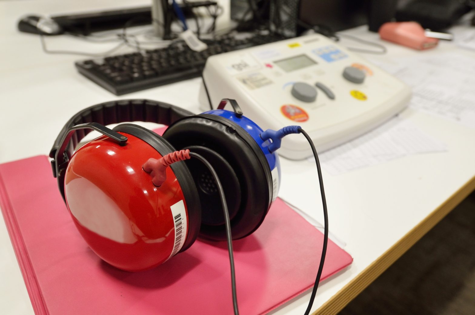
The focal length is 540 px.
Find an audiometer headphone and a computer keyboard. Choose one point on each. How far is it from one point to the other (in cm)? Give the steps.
Audiometer headphone: at (133, 191), depth ≈ 38.0 cm
Computer keyboard: at (161, 64), depth ≈ 76.6 cm
Gap across the image ≈ 15.8 cm
Depth gap = 76.6 - 38.0 = 38.6 cm
Distance = √(gap across the image² + depth gap²) = √(15.8² + 38.6²) = 41.7 cm
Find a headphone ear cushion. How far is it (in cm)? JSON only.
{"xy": [178, 172], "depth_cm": 39.5}
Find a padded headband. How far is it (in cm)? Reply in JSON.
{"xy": [105, 119], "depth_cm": 51.1}
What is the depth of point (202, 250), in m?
0.457
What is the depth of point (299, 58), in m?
0.721
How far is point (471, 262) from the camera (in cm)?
99.1
